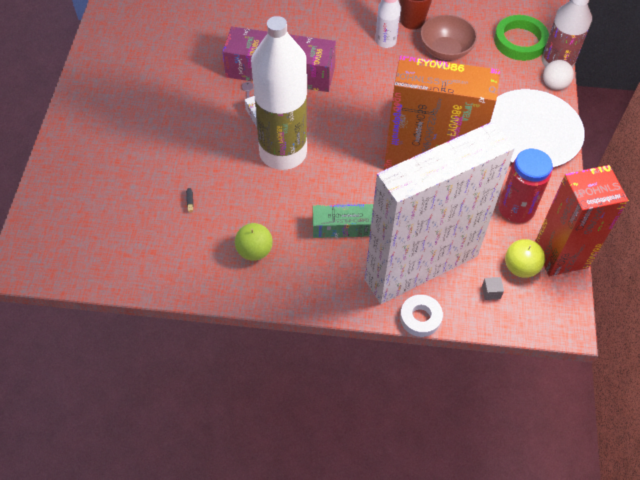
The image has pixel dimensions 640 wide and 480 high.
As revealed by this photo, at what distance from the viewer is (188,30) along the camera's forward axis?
164.4 centimetres

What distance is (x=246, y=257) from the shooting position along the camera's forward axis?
1.329m

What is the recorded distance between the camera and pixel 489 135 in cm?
112.4

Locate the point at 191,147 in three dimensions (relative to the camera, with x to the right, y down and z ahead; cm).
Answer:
(-23.8, -17.1, 148.4)

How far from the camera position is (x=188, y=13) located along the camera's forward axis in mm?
1671

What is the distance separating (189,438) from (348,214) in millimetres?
1040

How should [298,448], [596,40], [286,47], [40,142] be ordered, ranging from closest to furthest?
1. [286,47]
2. [40,142]
3. [298,448]
4. [596,40]

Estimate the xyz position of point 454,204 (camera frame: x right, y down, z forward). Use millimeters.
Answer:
(194, -51, 1158)

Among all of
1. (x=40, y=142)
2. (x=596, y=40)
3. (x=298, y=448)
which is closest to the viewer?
(x=40, y=142)

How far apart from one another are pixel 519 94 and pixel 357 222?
1.459 ft

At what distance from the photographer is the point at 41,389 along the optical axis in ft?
7.226

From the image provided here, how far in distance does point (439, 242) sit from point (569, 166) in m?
0.383

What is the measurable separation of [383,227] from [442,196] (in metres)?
0.096

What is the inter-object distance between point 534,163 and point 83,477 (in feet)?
4.724

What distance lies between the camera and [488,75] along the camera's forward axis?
1282mm

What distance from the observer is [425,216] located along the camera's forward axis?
114.1cm

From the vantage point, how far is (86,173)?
1451 mm

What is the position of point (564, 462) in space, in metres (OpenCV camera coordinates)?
(0.643, 0.585, 2.108)

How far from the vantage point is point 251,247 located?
131.3 centimetres

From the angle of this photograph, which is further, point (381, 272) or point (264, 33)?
point (264, 33)

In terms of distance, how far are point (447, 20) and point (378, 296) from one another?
644 mm

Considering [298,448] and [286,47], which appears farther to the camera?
[298,448]

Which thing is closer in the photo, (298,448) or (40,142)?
(40,142)
